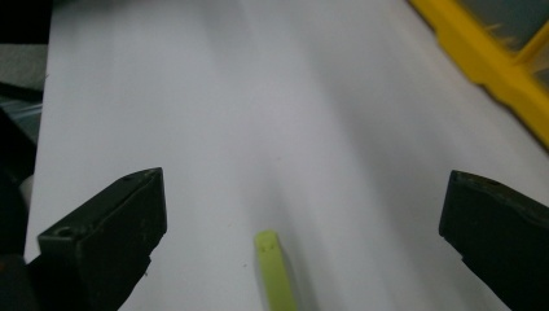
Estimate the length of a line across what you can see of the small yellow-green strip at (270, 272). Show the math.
Real size ≈ 1.4 cm
Endpoints: (261, 275), (286, 268)
Size in the image = sqrt((286 - 261)^2 + (275 - 268)^2) = 26 px
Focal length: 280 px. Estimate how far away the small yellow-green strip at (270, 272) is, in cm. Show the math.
Distance = focal length * real size / size in the image = 280 * 1.4 / 26 = 15.1 cm
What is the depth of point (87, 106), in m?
0.232
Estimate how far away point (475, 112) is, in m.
0.204
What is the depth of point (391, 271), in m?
0.157
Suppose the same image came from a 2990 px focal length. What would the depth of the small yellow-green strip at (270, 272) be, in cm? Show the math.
Distance = focal length * real size / size in the image = 2990 * 1.4 / 26 = 161.0 cm
